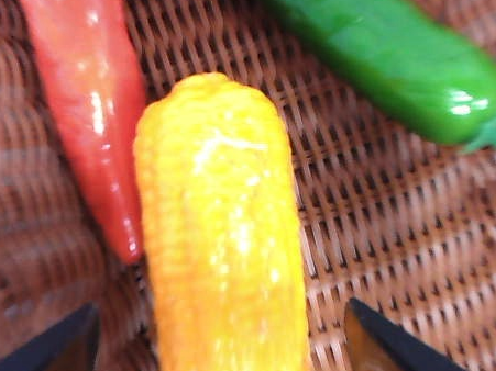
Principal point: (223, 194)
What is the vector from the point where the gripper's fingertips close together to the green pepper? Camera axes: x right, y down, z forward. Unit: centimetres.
(5.9, -6.8, 3.0)
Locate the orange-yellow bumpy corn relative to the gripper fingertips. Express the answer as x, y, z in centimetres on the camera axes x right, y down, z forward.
(-0.4, -4.3, 1.2)
